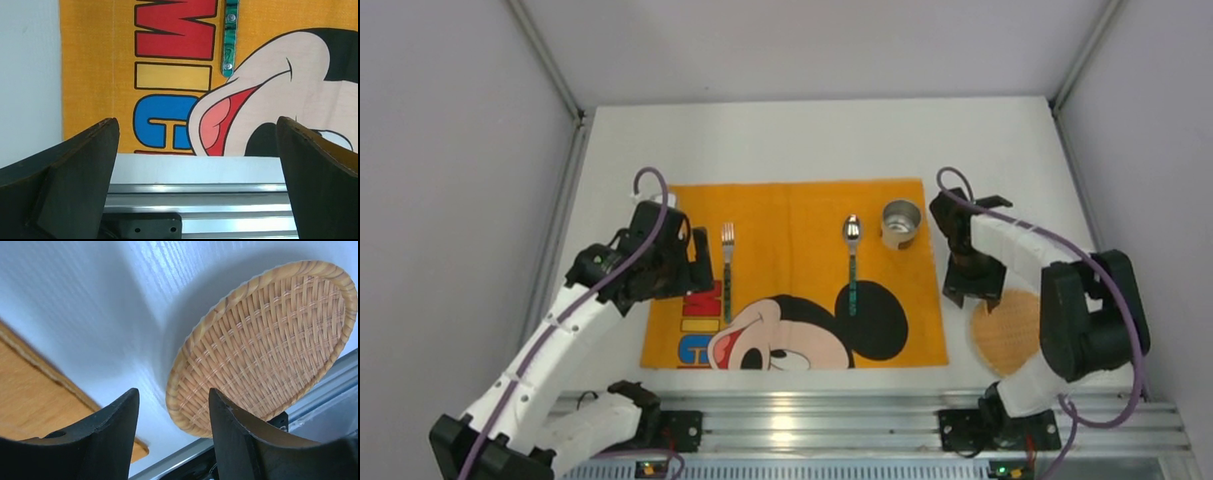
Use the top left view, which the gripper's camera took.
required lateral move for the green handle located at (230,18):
right
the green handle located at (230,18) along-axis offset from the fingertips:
0.139 meters
